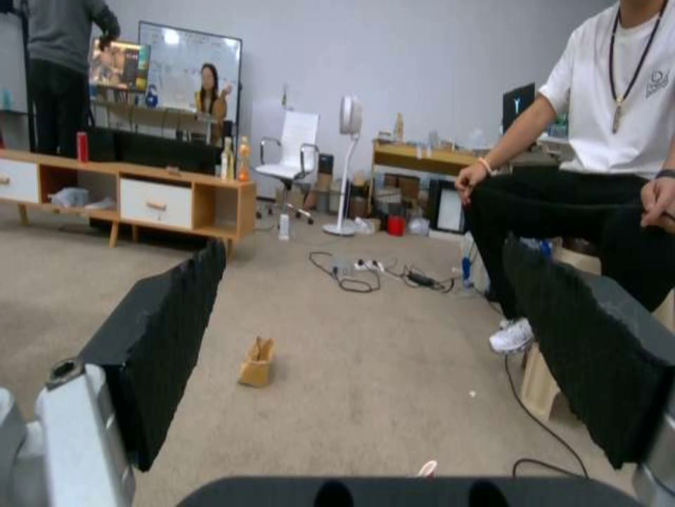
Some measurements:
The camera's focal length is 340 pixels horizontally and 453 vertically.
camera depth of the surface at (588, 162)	1.17 metres
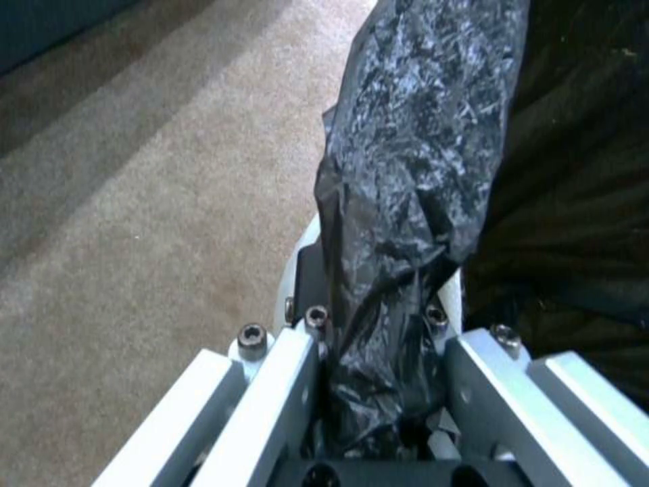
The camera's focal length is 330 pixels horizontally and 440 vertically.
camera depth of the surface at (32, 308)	0.40 metres
